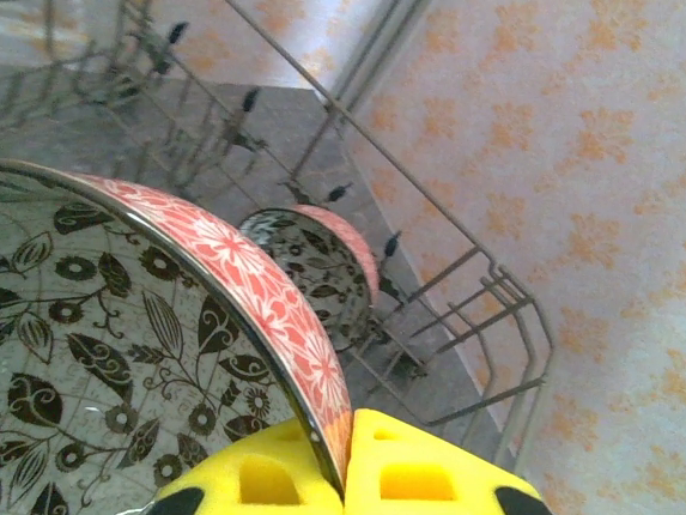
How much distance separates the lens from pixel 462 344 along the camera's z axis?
54.6cm

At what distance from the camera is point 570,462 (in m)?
0.480

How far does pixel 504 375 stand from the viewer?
0.528 m

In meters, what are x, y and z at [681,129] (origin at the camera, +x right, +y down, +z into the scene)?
(0.269, -0.101, 0.366)

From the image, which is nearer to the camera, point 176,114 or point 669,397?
point 669,397

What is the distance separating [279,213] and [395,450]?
287 mm

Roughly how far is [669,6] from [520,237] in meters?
0.228

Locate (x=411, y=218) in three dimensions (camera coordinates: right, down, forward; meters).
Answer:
(0.088, -0.050, 0.606)

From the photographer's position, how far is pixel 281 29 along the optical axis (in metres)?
0.523

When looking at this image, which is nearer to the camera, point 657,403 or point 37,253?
point 37,253

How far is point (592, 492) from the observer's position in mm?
468

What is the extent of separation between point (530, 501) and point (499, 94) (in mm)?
490

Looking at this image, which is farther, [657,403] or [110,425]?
[657,403]

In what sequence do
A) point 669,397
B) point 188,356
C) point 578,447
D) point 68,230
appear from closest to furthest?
point 68,230 → point 188,356 → point 669,397 → point 578,447

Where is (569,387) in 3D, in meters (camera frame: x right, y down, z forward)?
(0.231, 0.133, 0.473)

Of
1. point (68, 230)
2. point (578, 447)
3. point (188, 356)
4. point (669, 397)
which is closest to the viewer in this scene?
point (68, 230)

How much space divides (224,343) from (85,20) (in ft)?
1.396

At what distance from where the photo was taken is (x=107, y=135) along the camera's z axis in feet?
1.417

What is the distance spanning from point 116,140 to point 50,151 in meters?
0.057

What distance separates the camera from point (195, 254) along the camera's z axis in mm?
68

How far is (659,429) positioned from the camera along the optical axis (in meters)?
0.411

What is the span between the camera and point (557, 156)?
0.446m
